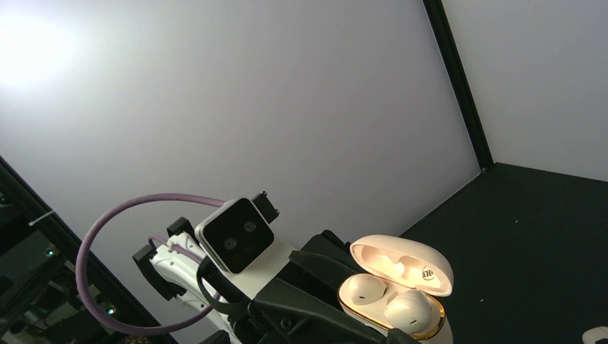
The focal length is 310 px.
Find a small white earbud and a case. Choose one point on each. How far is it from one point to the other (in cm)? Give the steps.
Small white earbud: pixel (366, 286), depth ~ 15.0 cm
Case: pixel (396, 258), depth ~ 14.7 cm
Offset across the image ~ 2.0 cm
Depth offset = 15.0 - 14.7 = 0.3 cm
Total distance = sqrt(offset across the image**2 + depth offset**2) = sqrt(2.0**2 + 0.3**2) = 2.0 cm
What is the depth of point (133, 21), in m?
0.600
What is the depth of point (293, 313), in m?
0.179
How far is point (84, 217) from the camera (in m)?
0.645
